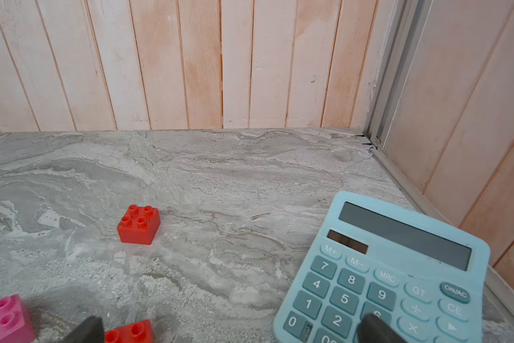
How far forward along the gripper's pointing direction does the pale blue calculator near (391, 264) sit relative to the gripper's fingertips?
10.0 centimeters in the pointing direction.
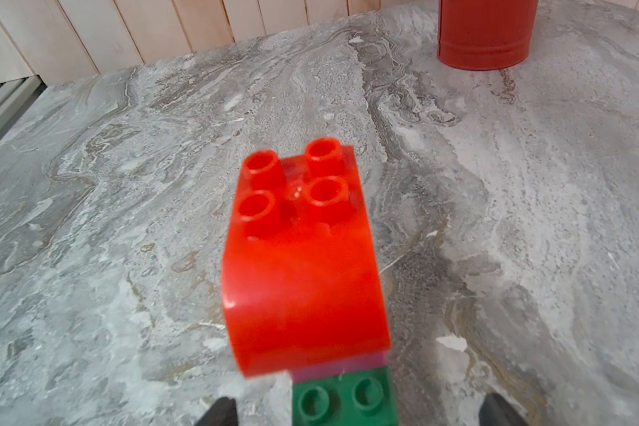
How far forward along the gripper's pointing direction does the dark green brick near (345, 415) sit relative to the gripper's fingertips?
0.7 centimeters in the pointing direction.
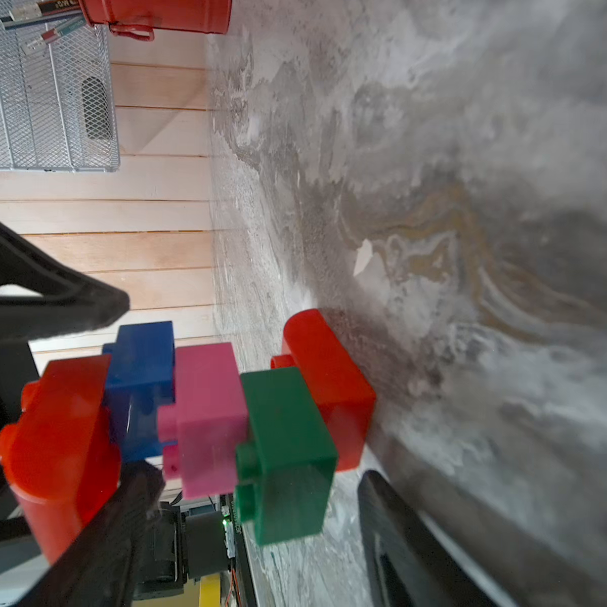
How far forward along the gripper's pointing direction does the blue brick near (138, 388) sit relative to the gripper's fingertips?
1.2 centimeters in the pointing direction.
